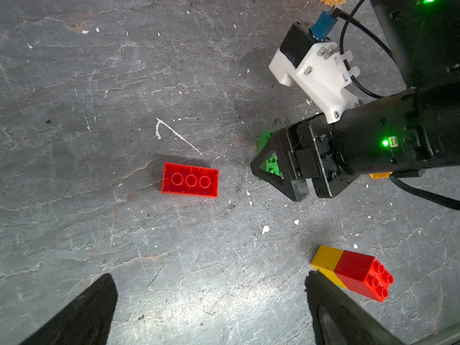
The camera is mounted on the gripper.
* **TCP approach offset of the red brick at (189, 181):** 14.2 centimeters
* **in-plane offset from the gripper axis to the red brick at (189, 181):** Left 2.6 centimeters and down 2.6 centimeters
